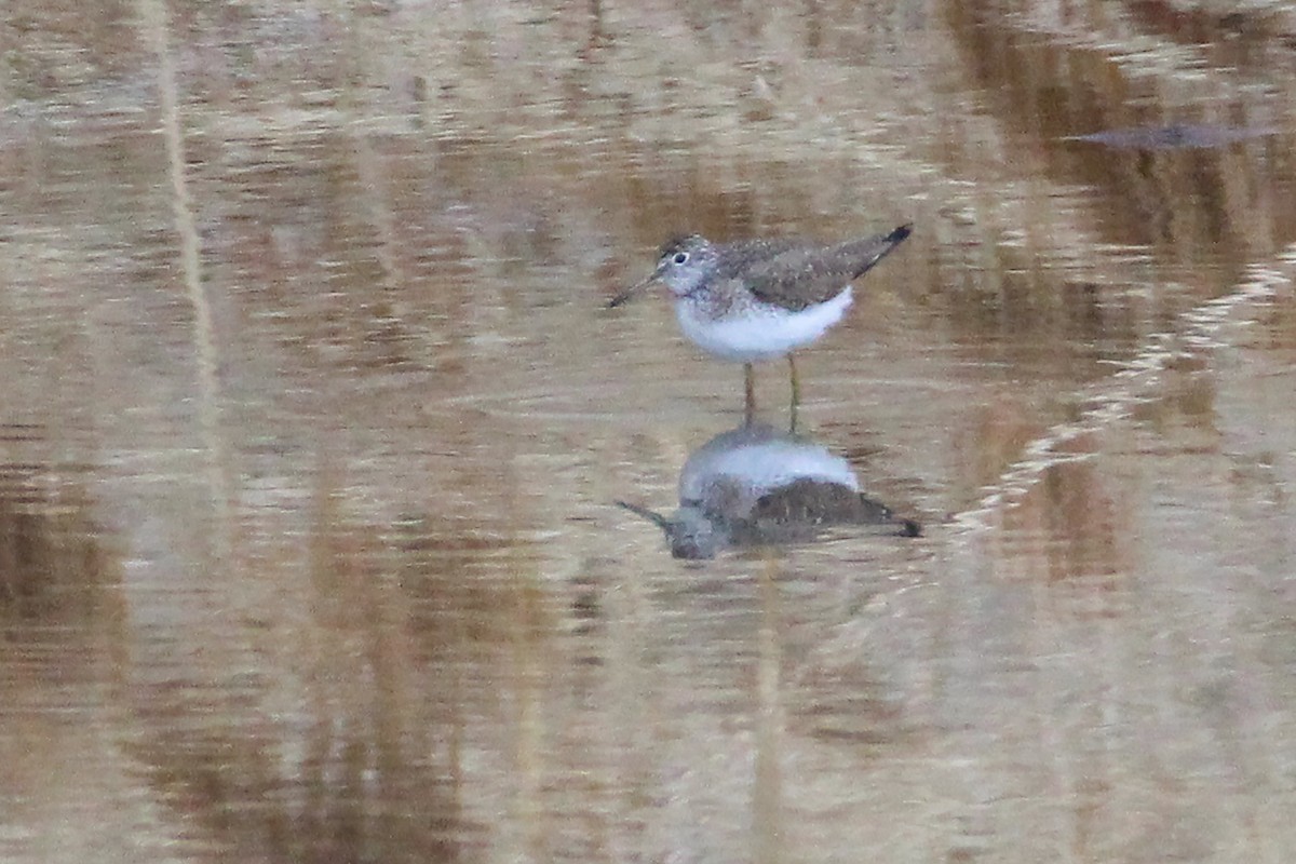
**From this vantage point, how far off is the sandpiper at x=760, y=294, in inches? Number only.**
53.5

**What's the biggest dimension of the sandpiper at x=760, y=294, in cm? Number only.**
19.5

